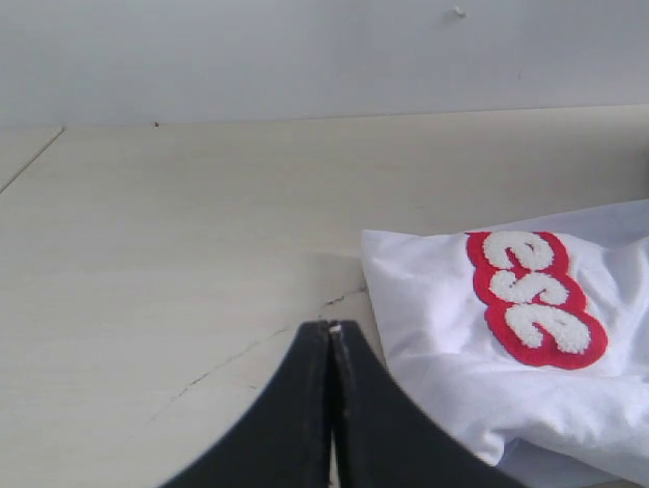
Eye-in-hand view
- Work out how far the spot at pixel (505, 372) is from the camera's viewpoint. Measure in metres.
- Maybe 0.271 metres.
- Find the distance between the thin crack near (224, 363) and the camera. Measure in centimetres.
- Maybe 34.6 centimetres.
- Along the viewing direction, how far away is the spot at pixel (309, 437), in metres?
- The camera is 0.073 metres from the spot at pixel (309, 437).
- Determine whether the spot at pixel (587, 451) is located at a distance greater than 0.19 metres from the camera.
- Yes
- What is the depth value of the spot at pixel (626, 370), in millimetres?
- It's about 298 millimetres away.
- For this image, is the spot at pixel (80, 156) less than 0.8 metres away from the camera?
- Yes
